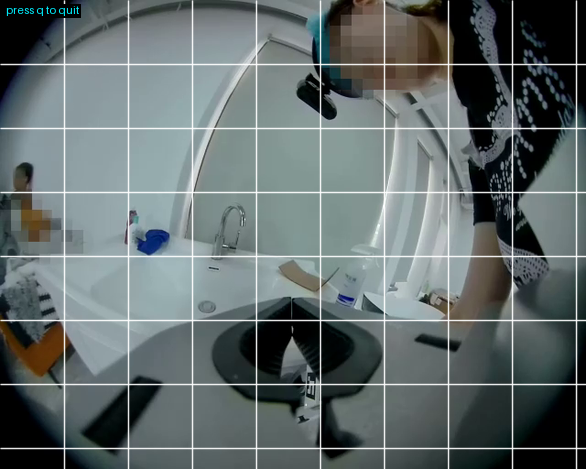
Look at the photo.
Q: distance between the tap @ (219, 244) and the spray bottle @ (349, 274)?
around 52.6 cm
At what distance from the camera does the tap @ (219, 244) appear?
around 56.1 cm
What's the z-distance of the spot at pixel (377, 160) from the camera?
around 114.0 cm
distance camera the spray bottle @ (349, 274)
around 37.8 cm
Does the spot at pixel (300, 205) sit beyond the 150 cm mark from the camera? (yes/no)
no
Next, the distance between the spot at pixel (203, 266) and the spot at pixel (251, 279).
around 21.0 cm
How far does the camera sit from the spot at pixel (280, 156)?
around 83.7 cm
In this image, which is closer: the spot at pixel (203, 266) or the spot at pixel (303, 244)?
the spot at pixel (203, 266)
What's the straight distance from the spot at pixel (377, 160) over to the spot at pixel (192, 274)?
around 164.2 cm
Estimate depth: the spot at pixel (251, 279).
around 54.1 cm
